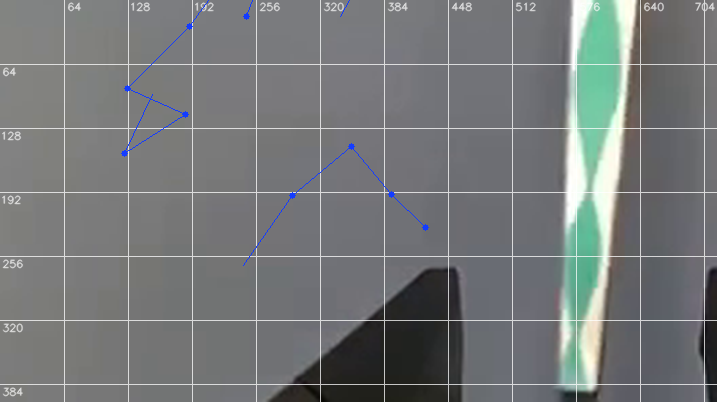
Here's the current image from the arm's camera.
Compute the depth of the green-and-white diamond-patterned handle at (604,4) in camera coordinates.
roughly 128mm
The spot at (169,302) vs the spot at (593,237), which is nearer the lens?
the spot at (593,237)
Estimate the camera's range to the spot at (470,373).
roughly 141mm
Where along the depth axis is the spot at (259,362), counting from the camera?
roughly 152mm
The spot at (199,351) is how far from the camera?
roughly 156mm
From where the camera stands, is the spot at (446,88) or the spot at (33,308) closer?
the spot at (446,88)
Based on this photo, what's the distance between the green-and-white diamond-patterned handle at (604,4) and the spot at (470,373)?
roughly 62mm
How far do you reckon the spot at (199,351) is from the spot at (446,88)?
roughly 61mm
